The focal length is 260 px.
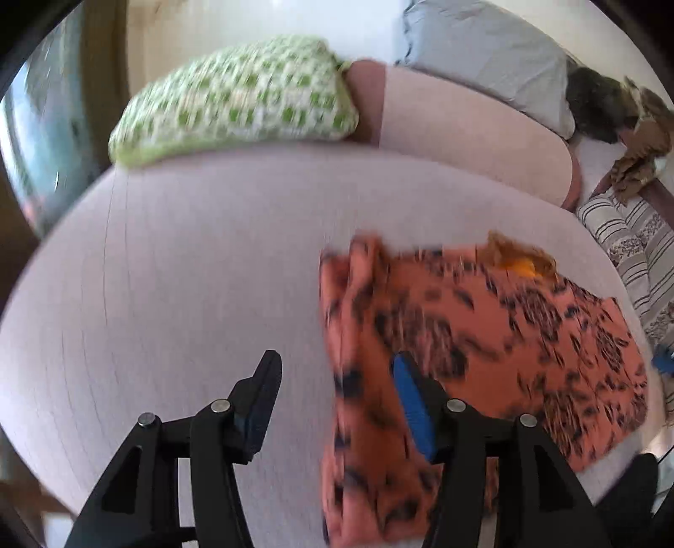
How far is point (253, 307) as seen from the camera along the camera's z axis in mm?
230

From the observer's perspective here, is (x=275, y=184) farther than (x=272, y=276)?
Yes

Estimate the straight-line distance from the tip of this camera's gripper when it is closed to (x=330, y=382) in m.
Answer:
0.07

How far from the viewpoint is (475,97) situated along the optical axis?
46.1 centimetres

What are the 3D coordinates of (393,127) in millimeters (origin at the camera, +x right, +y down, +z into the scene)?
(138, -379, 512)

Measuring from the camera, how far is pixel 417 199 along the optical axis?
36.7 centimetres

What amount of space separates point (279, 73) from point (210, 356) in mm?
482

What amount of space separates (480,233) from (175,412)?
1.408 ft

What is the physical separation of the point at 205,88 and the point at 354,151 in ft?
1.06

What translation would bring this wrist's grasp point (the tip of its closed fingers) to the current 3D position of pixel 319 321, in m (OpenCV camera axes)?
(-0.013, -0.006, 0.099)

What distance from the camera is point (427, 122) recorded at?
49.8 centimetres

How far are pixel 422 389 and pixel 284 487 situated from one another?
0.14 meters

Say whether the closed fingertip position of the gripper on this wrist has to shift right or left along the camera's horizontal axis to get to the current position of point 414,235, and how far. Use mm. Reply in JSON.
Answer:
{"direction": "right", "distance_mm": 101}

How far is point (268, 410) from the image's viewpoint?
8.8 cm

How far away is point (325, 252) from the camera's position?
0.27 meters

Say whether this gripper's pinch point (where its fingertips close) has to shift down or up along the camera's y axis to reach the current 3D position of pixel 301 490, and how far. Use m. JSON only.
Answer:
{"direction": "down", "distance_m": 0.108}

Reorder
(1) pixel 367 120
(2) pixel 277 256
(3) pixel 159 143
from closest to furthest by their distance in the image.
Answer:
(2) pixel 277 256 < (3) pixel 159 143 < (1) pixel 367 120

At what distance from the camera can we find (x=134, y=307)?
21.1 centimetres

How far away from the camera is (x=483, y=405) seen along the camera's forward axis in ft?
0.48

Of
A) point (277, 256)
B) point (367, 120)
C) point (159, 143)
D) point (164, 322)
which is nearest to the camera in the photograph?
point (164, 322)

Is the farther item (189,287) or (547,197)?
(547,197)

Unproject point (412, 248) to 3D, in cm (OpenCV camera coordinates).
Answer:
(9.2, -4.7, 29.4)

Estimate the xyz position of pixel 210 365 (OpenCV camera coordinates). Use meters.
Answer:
(-0.103, 0.064, 0.191)

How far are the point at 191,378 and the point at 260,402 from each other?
0.14 meters

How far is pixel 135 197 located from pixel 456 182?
0.59 metres

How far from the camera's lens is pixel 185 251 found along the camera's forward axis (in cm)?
26.3

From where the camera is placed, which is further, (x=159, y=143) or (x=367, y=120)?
(x=367, y=120)
